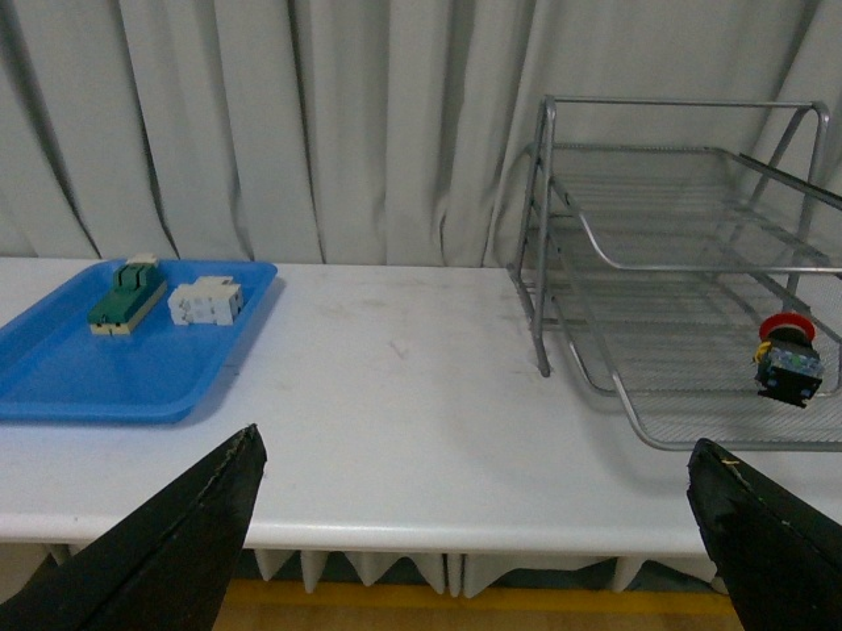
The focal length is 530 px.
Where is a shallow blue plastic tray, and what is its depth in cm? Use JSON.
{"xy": [62, 373], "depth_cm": 54.9}
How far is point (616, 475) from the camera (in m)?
0.438
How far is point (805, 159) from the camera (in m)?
0.638
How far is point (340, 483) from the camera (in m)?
0.428
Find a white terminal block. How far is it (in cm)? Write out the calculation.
Location: (212, 301)
Opposite edges: (167, 301), (242, 301)
Apparent span = 242 - 167 = 75 px
True span ≈ 8.5 cm
Depth = focal length · true span / apparent span = 530 · 8.5 / 75 = 60.1 cm
